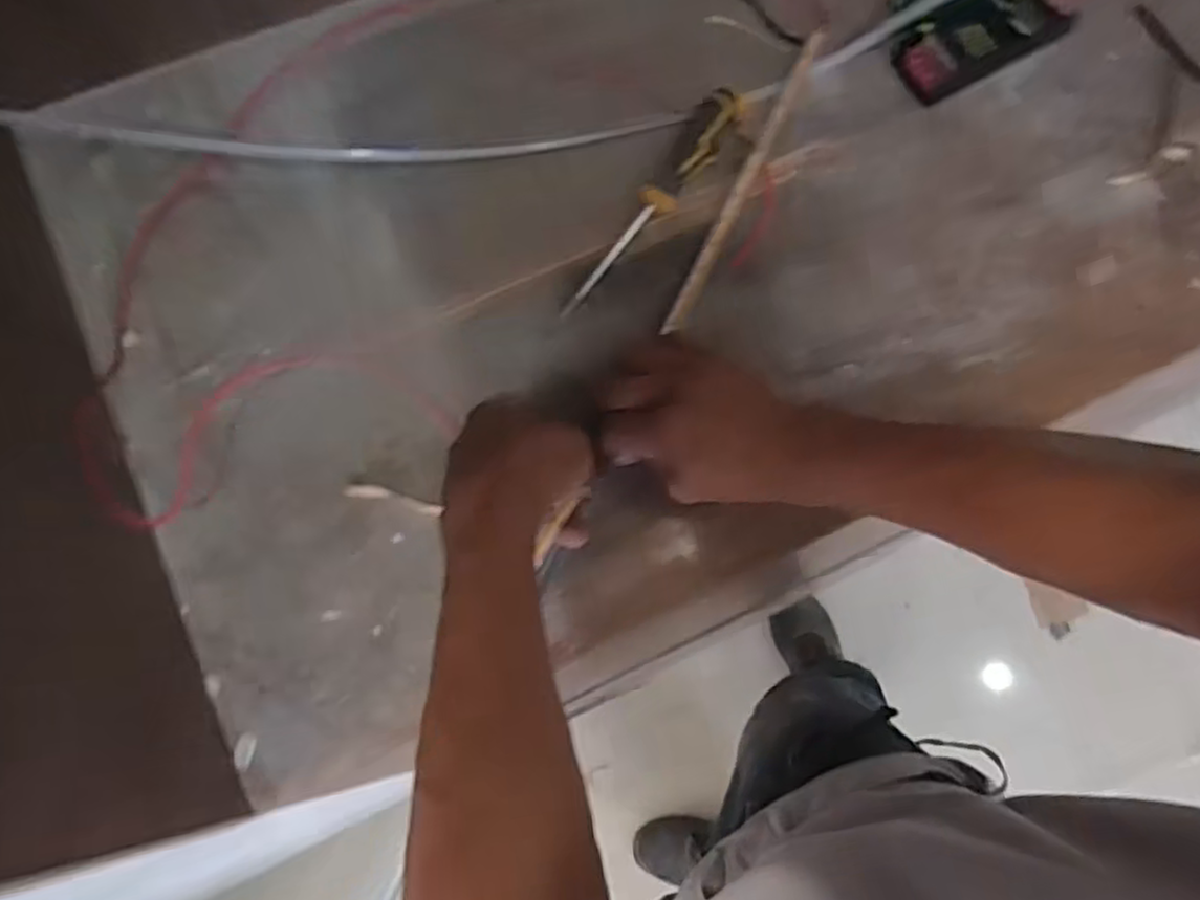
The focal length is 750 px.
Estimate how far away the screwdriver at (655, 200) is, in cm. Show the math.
Edge pixels: (717, 88), (569, 314)
Real size across the line of sight ~ 19.4 cm
Apparent size = sqrt((717 - 569)**2 + (314 - 88)**2) = 270 px
Distance = focal length * real size / apparent size = 750 * 19.4 / 270 = 53.9 cm
